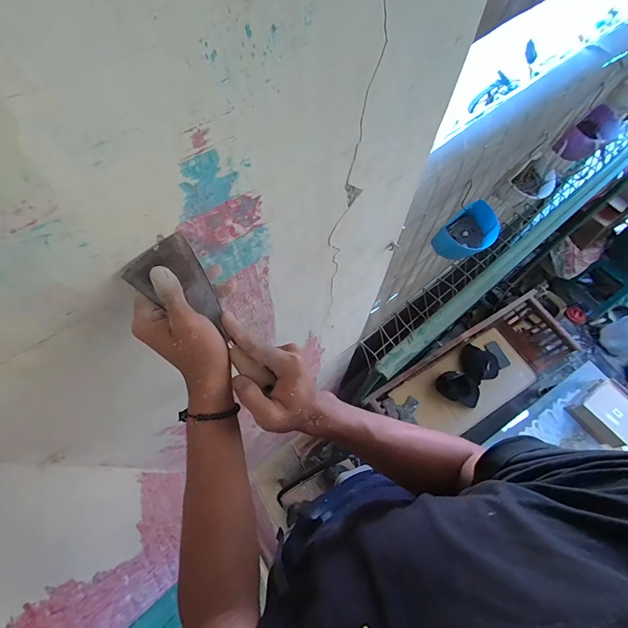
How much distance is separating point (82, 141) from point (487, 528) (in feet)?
1.31

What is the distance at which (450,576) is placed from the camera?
231 millimetres

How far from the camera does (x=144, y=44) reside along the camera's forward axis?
8.20 inches

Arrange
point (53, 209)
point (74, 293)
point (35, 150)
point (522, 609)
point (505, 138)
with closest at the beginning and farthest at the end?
point (522, 609), point (35, 150), point (53, 209), point (74, 293), point (505, 138)

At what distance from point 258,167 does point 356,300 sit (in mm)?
587

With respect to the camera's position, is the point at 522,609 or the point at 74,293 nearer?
the point at 522,609

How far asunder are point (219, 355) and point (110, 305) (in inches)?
5.43

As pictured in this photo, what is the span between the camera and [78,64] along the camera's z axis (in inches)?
7.82

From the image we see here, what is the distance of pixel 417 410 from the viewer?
2005 millimetres

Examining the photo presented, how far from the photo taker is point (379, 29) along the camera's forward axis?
30.0cm

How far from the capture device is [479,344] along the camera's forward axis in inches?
85.29

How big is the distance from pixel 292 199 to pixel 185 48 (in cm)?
19.6

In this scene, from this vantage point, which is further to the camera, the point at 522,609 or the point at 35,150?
the point at 35,150

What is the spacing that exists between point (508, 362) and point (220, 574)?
2214 mm

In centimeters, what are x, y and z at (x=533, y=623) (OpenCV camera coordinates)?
(11.4, 16.1, 17.7)

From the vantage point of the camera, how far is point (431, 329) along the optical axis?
130.1cm

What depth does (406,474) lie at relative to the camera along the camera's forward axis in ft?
1.43

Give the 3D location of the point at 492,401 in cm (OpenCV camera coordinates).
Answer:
(105.7, 51.7, 201.7)

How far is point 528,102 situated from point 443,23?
72.4cm

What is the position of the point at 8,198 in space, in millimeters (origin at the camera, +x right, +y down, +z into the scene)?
(-208, -78, 231)

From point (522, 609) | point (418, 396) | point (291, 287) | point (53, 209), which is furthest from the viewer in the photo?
point (418, 396)

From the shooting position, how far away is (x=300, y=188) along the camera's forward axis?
40.0 cm

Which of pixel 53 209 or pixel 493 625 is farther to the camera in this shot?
pixel 53 209
